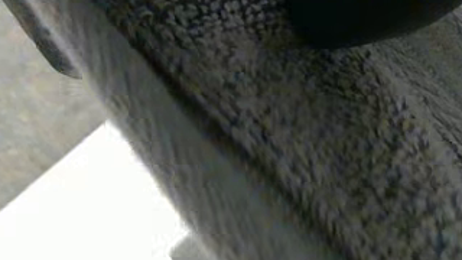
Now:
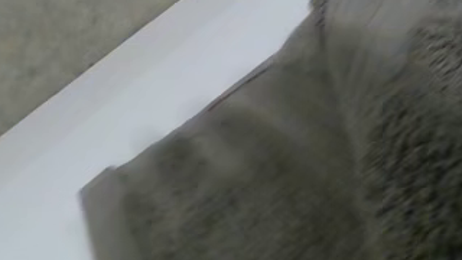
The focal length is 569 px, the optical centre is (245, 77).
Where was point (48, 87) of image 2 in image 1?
[90, 121]
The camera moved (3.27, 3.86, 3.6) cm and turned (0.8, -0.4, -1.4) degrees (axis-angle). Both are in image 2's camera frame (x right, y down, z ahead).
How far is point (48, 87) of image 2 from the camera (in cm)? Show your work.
Match in image 1: (90, 121)
Lens distortion: small
With the camera's turn undone = (90, 121) rotated by (-0.8, 0.4, 1.4) degrees = (93, 125)
Parallax in x = 93 − 48 = 45 px
Pixels from centre = 93 − 245 = -152 px
Depth = (focal length × move right − pixels from centre × move ahead) / parallax = (569 × 3.27 − (-152) × 3.6) / 45 = (1860.63 − (-547.2)) / 45 = 2407.83 / 45 = 53.5 cm
